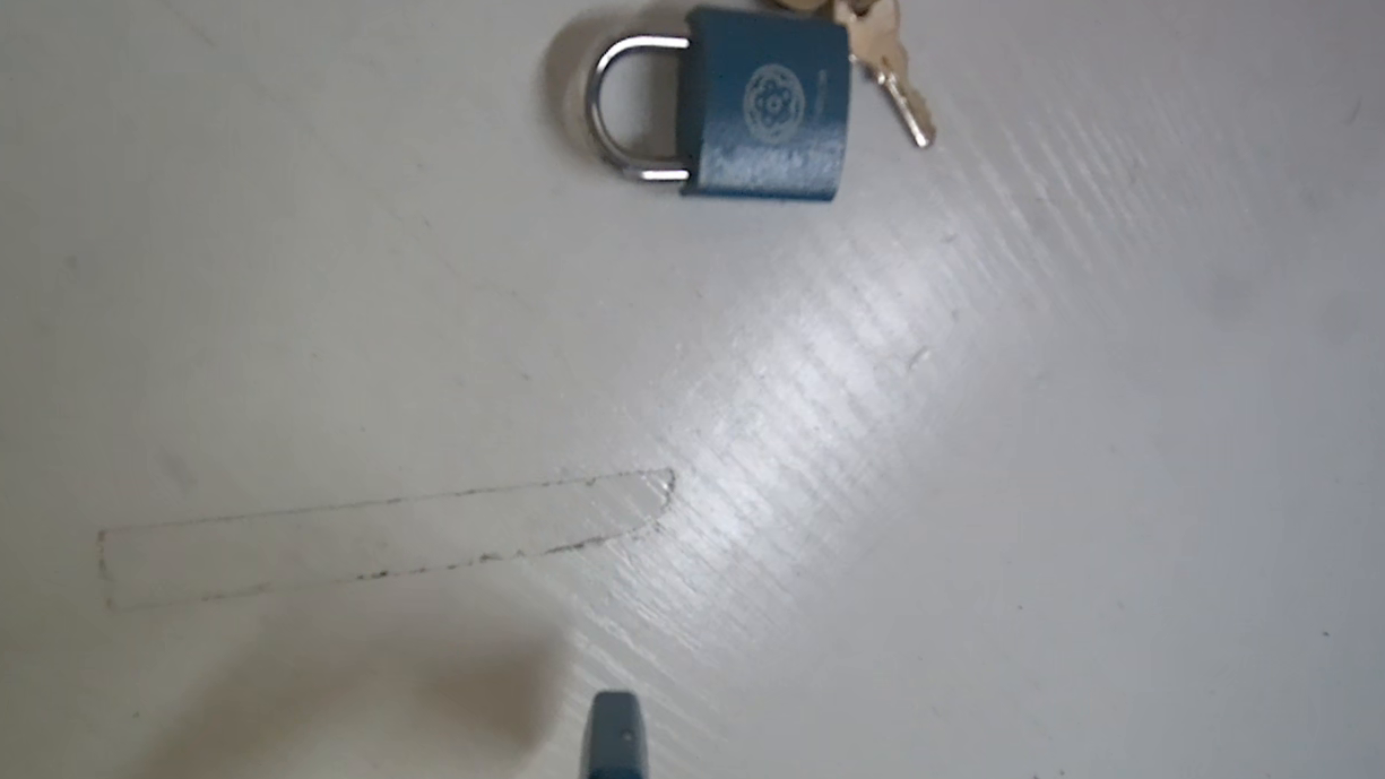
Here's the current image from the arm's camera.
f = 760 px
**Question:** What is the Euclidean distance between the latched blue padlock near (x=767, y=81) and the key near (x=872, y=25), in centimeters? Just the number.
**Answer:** 2.7

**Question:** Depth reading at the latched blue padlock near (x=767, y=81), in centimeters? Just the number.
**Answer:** 11.2

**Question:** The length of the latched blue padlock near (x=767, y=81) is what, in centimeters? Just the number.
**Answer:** 4.0

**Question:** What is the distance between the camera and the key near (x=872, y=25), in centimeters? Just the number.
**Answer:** 12.4

